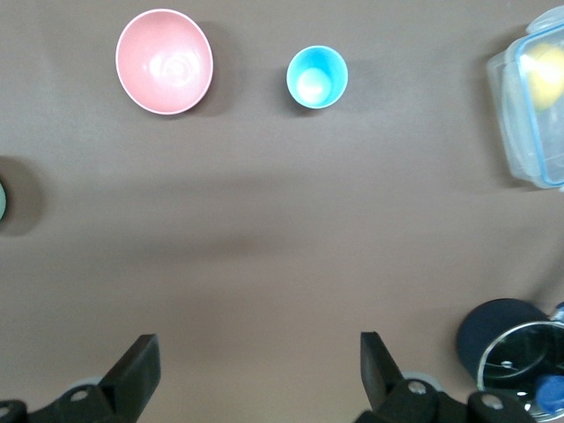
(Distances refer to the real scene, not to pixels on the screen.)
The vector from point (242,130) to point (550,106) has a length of 44.0 cm.
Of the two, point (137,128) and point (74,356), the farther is point (74,356).
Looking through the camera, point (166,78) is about 50.5 cm away.
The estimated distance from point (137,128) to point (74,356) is 44.1 cm.
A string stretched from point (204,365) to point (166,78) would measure 49.4 cm.
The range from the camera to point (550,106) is 47.1 cm.
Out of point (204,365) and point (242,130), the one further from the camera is point (204,365).
